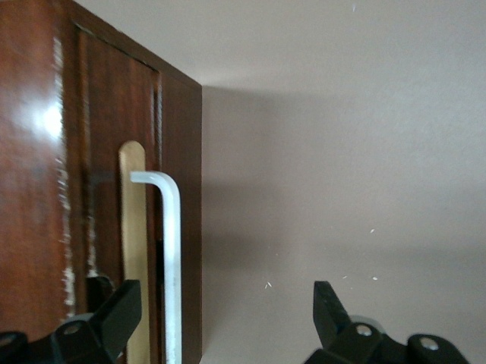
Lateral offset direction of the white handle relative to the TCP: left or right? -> left
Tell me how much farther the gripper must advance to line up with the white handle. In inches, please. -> 1.6
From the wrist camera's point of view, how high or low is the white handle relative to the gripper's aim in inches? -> up: 2.0
